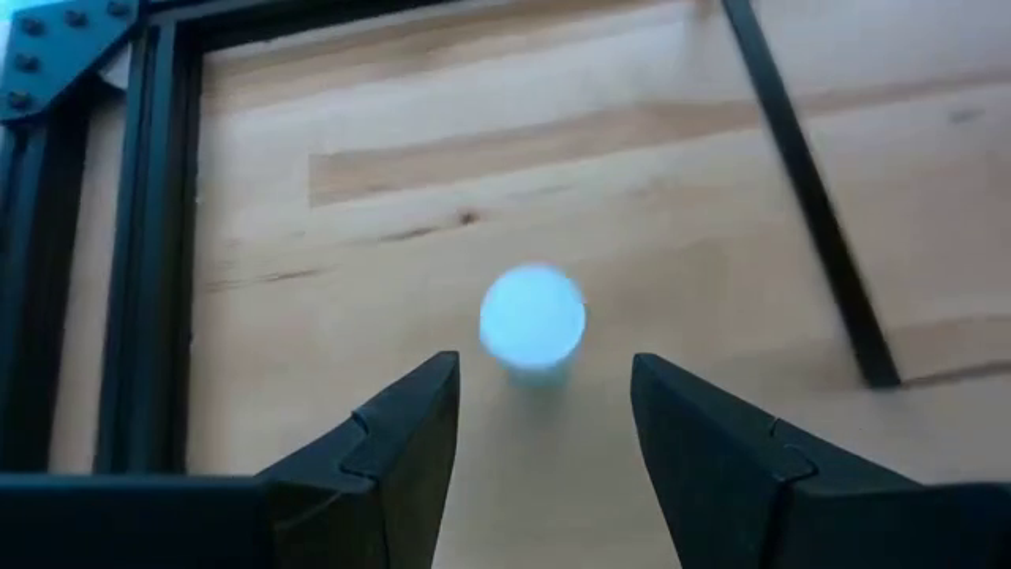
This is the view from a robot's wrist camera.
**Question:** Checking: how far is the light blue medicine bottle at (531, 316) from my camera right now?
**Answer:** 14.1 cm.

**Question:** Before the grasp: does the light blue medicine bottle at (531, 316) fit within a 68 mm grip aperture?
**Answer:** Yes.

